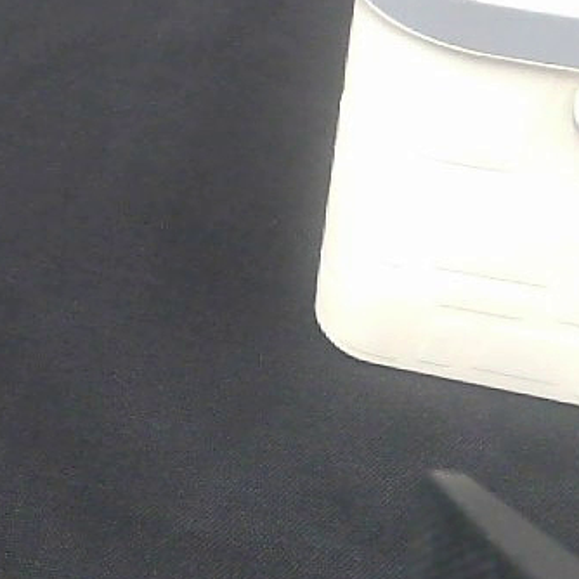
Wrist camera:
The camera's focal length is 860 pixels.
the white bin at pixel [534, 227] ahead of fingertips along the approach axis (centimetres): 22.3
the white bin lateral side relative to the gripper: right
